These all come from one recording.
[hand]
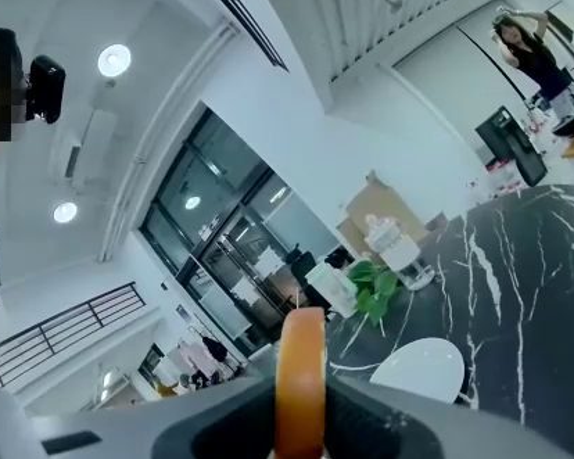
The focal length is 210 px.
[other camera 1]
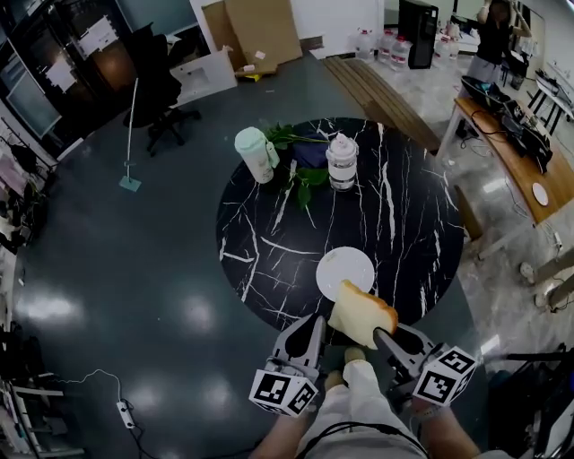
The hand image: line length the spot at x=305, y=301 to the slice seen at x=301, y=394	2.59 meters
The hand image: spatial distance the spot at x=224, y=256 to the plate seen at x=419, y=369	4.25 meters
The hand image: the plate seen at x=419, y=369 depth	0.22 meters
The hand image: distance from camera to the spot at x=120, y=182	4.09 meters
